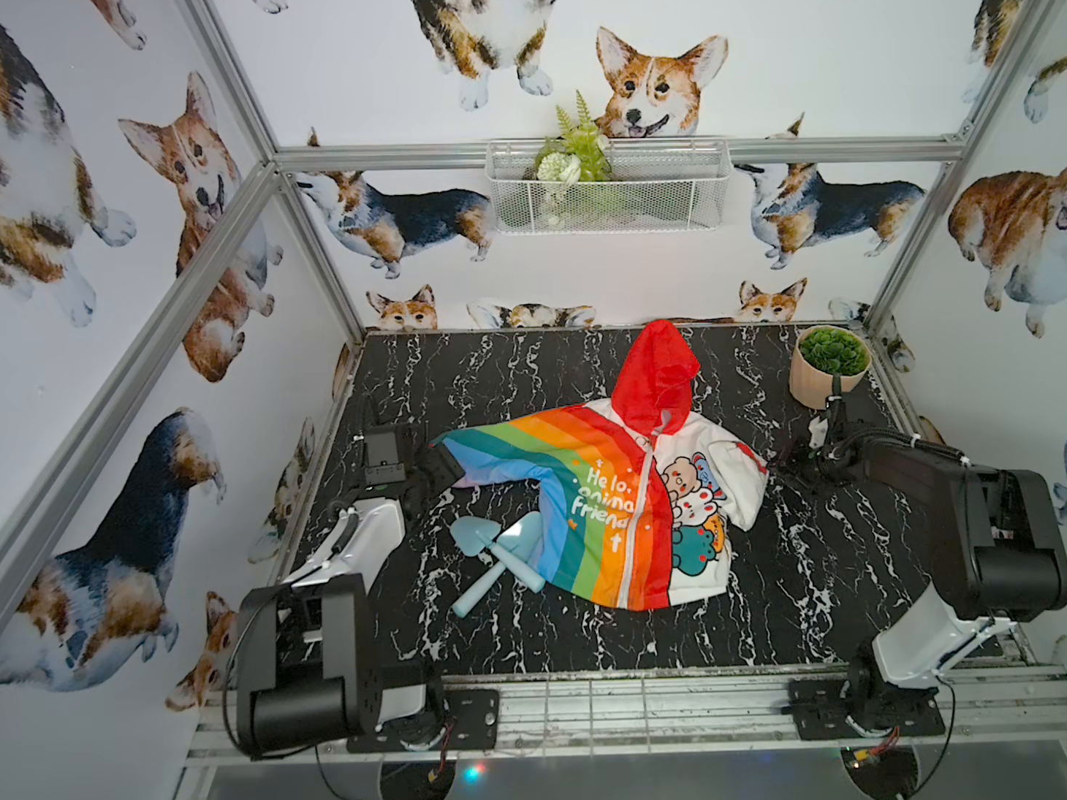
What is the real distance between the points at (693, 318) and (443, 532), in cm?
72.4
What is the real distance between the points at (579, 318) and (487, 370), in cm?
24.6
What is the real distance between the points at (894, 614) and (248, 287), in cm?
114.1
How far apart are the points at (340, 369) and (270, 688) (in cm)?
88.8
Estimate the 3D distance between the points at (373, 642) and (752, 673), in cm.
58.2
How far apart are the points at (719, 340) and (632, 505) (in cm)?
46.3
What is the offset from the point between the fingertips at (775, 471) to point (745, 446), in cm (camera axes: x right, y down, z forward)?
-4.9, -4.2, 2.4
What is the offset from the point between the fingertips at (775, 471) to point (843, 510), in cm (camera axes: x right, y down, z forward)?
10.9, 6.2, -3.0
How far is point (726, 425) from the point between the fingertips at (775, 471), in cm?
13.0
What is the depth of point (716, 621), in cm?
84.0
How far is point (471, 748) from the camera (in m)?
0.730
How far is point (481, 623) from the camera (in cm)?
83.8
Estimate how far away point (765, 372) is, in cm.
115.8
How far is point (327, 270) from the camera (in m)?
1.103
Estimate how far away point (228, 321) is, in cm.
82.8
